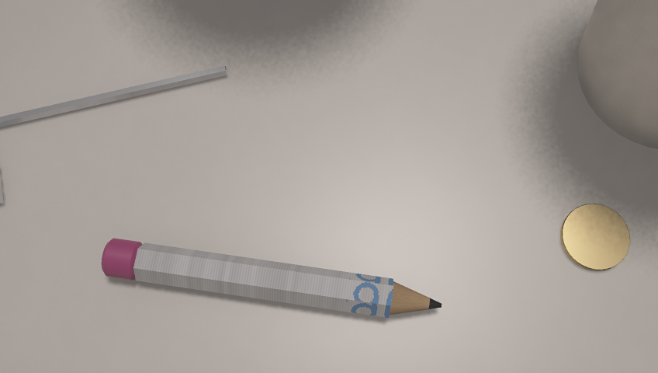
1. distance camera the pencil at pixel (261, 279)
In inches, please.
7.4
2. depth of the coin at pixel (595, 237)
In inches, please.
7.8
3. So how far away from us is pixel (519, 56) in this picture? In inches, please.
8.5
4. The coin at pixel (595, 237) and the pencil at pixel (261, 279): distance? In inches, please.
3.7
5. How much extra depth does pixel (554, 29) have over pixel (645, 97)? In inches, please.
1.5
